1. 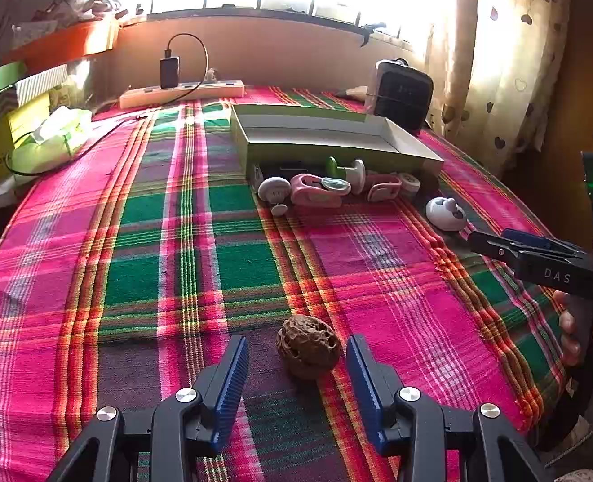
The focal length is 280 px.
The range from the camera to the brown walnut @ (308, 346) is 4.4 in.
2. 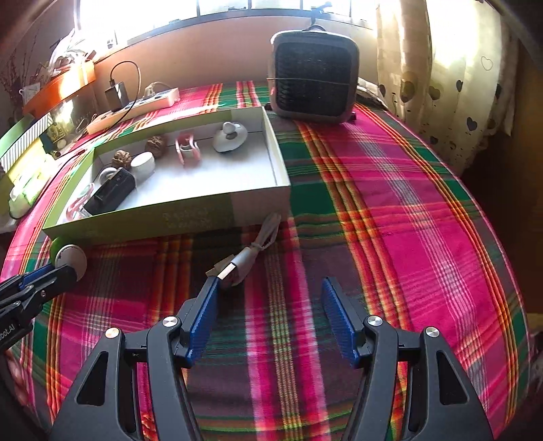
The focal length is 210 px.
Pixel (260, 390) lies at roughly 3.4 in from the camera.
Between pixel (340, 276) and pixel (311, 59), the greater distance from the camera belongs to pixel (311, 59).
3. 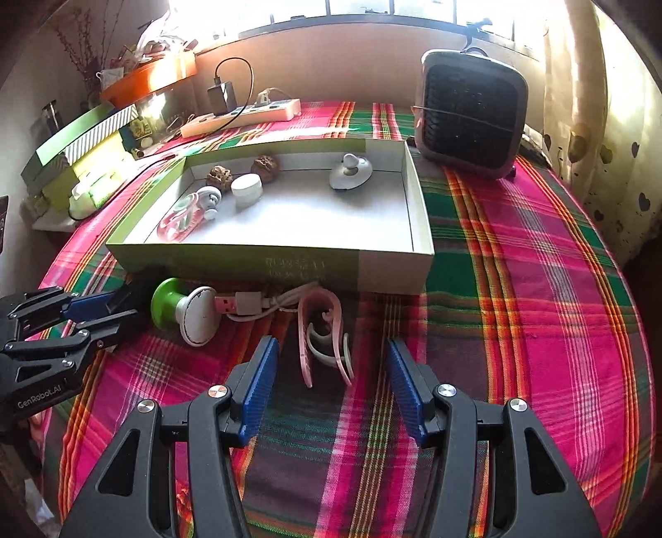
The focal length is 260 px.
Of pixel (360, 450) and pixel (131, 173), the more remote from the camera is pixel (131, 173).
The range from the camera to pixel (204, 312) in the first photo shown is 5.6 in.
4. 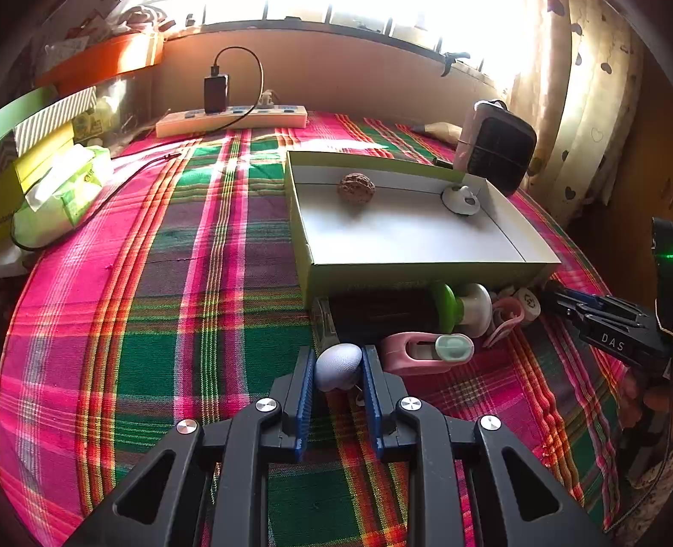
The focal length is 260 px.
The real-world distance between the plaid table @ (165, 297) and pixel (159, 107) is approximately 22.1 in.
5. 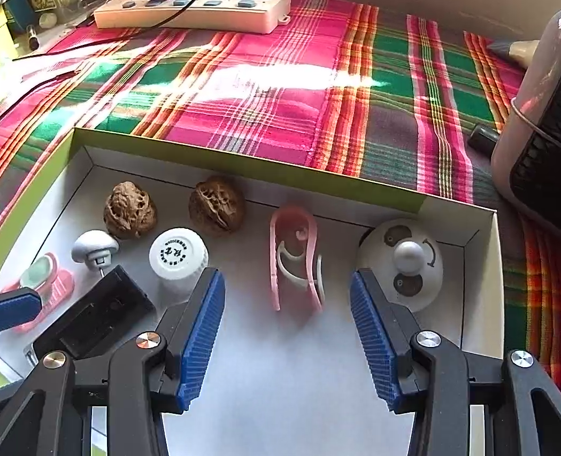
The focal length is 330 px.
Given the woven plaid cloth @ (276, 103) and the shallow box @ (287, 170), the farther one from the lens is the woven plaid cloth.
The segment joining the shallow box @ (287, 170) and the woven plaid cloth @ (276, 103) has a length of 3.8 in.
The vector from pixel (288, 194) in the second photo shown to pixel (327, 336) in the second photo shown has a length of 3.6 in.
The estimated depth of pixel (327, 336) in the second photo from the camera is 4.1 in.
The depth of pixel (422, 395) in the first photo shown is 2.7 in.
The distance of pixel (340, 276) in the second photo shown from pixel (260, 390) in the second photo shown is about 3.4 in.
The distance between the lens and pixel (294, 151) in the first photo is 9.6 in.
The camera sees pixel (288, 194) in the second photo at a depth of 5.2 in.
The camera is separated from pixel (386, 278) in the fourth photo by 5.4 in.
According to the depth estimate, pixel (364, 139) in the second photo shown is 9.3 in from the camera.
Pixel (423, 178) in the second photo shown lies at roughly 7.5 in from the camera.
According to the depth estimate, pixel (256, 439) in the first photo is 3.8 in from the camera.
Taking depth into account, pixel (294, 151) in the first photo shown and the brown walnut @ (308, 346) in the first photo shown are 7.2 in apart.
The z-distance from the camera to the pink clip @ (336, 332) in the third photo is 4.6 in.
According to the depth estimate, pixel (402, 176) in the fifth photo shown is 7.4 in from the camera.
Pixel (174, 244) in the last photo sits 5.6 in from the camera.
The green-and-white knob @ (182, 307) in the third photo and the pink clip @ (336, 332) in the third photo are 3.1 in apart.
